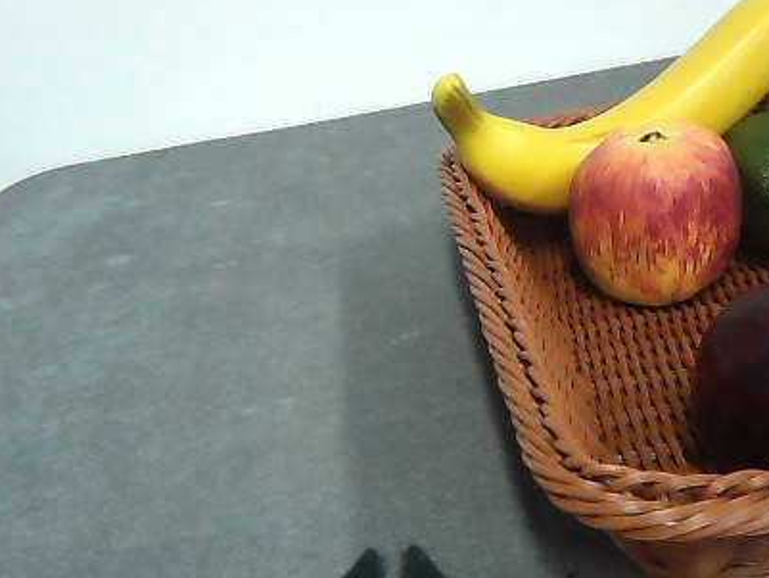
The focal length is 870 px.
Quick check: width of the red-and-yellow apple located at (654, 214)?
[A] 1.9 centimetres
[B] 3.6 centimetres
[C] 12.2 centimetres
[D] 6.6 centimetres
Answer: [D] 6.6 centimetres
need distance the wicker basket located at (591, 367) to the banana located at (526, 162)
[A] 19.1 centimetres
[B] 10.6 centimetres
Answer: [B] 10.6 centimetres
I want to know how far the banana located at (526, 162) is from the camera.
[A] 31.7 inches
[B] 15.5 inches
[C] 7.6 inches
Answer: [B] 15.5 inches
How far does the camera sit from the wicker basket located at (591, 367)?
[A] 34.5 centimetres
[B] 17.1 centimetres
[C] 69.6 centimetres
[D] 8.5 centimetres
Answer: [A] 34.5 centimetres
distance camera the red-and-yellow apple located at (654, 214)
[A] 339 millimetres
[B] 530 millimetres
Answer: [A] 339 millimetres
